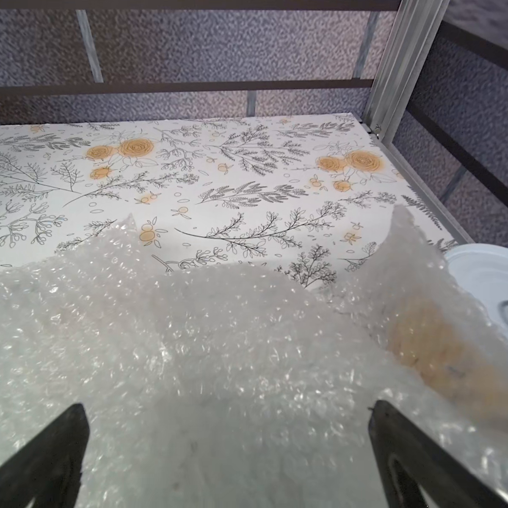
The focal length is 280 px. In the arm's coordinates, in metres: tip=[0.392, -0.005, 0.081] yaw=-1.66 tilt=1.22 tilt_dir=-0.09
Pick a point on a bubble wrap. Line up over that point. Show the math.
Bubble wrap: pixel (226, 382)
Where the gripper would land: (226, 460)
Error right in the picture: about 0.000 m
Error up in the picture: about 0.036 m
Picture right, in the arm's axes = (cos(yaw), sin(yaw)) = (cos(-1.66), sin(-1.66)) = (-0.089, -0.996)
Picture up, in the arm's axes = (-sin(yaw), cos(yaw)) = (0.996, -0.089)
Move = error right * picture right + error up * picture up = 0.000 * (-0.089, -0.996) + 0.036 * (0.996, -0.089) = (0.036, -0.003) m
Target = tip + move = (0.392, -0.005) + (0.036, -0.003) = (0.428, -0.008) m
Distance to move = sqrt(0.036^2 + (-0.003)^2) = 0.036 m
Lined up before moving (within 0.02 m)? 0.036 >= 0.02, so no
